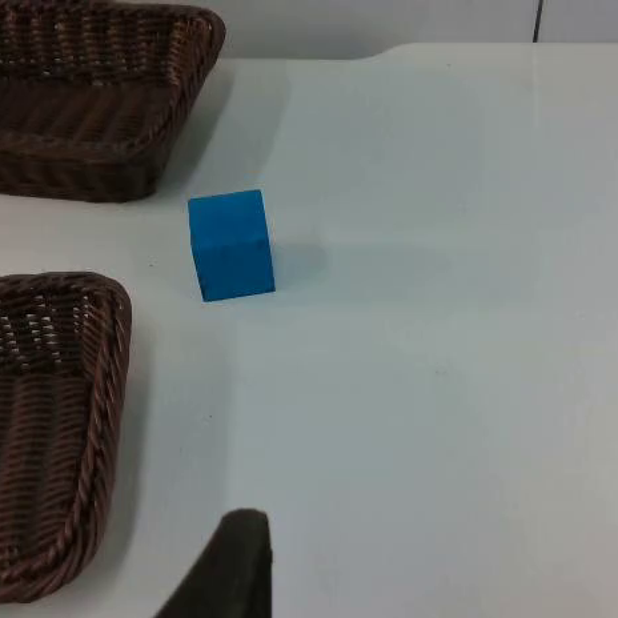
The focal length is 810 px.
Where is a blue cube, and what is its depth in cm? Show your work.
Pixel: (233, 244)
Edges: (224, 195), (237, 298)
Apparent span = sqrt((237 - 224)^2 + (298 - 195)^2) = 104 px
Actual span ≈ 6.7 cm
Depth = focal length * actual span / apparent span = 810 * 6.7 / 104 = 52.2 cm
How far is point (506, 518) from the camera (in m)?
0.422
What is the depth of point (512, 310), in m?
0.515
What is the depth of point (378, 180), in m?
0.608
